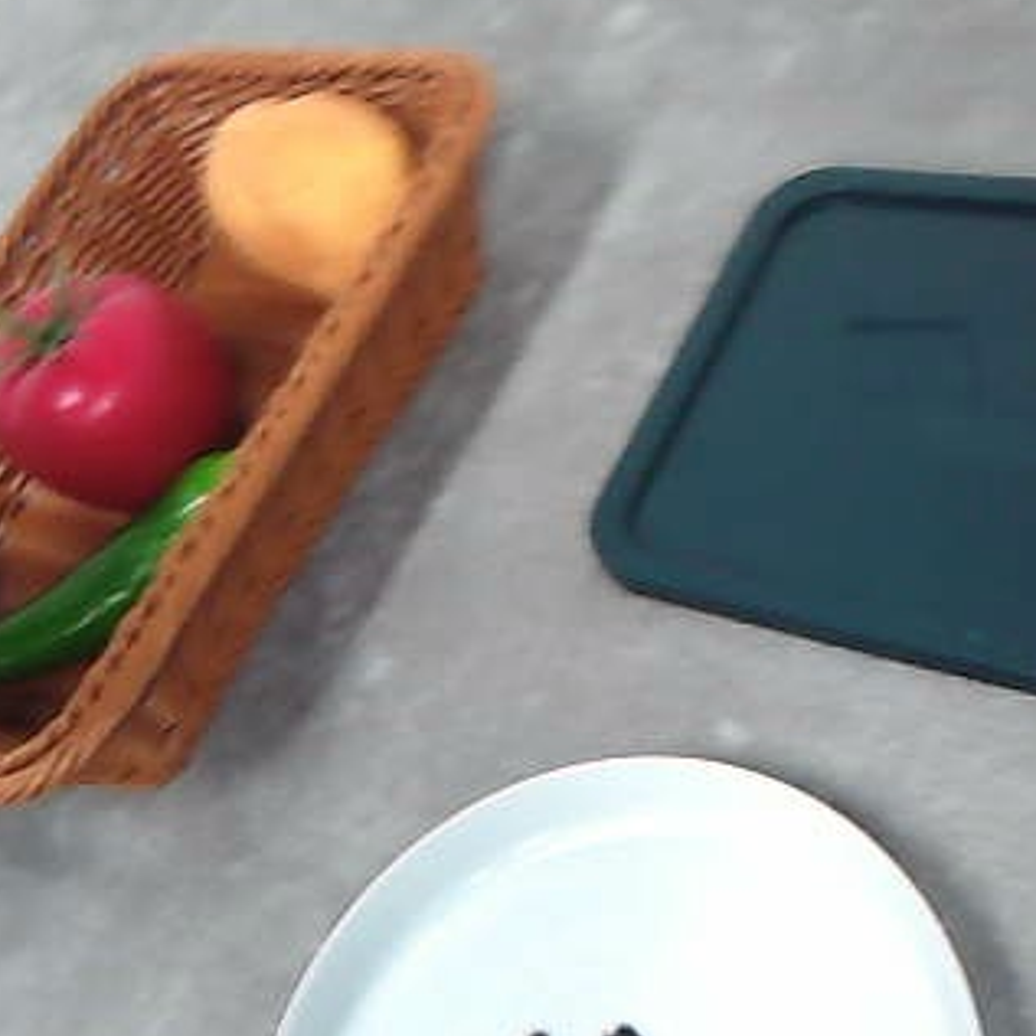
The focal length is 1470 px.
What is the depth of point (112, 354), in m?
0.477
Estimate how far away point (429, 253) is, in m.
0.481
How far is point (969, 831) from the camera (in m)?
0.361
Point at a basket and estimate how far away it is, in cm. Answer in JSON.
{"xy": [354, 292], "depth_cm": 45.1}
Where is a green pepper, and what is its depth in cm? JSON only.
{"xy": [44, 616], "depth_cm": 46.7}
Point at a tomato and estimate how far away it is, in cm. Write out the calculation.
Position in the image: (112, 390)
Edges: (15, 461), (196, 311)
Apparent span = sqrt((196 - 15)**2 + (461 - 311)**2) = 235 px
Physical span ~ 7.9 cm
Depth = focal length * physical span / apparent span = 1470 * 7.9 / 235 = 49.4 cm
